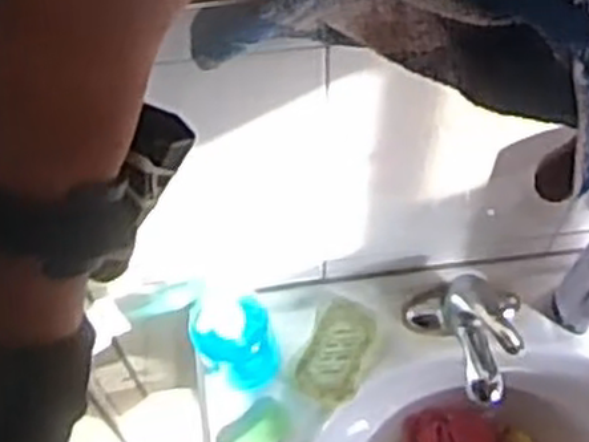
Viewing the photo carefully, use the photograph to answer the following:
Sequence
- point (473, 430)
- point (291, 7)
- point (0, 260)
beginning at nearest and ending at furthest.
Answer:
point (0, 260) → point (291, 7) → point (473, 430)

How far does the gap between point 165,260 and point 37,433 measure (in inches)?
26.48

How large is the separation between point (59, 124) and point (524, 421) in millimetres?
885

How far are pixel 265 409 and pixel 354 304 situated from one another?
14.0 centimetres

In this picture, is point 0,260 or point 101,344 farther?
point 101,344

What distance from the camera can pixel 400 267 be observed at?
1.050 metres

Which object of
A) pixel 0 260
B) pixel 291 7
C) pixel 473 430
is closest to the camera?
pixel 0 260

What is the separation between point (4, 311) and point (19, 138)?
71 millimetres

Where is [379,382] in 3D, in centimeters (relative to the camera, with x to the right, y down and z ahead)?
(8.8, 16.6, 104.4)

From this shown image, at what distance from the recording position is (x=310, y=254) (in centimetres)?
105.8

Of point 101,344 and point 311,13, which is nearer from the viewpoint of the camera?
point 311,13

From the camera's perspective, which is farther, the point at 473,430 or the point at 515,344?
the point at 473,430

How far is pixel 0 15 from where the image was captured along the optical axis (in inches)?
12.88

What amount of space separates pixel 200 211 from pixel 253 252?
71mm

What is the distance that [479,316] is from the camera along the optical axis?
3.282 feet

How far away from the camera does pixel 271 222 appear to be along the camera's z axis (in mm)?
1057

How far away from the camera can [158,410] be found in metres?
1.683

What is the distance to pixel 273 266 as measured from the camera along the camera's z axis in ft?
3.484

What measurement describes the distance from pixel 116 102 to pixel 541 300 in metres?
0.828

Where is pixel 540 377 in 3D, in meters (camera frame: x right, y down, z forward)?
(0.264, 0.168, 1.077)

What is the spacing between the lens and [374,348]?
105.1cm

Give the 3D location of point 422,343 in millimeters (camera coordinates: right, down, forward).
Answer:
(135, 128, 1061)

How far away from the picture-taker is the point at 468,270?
1.071 m
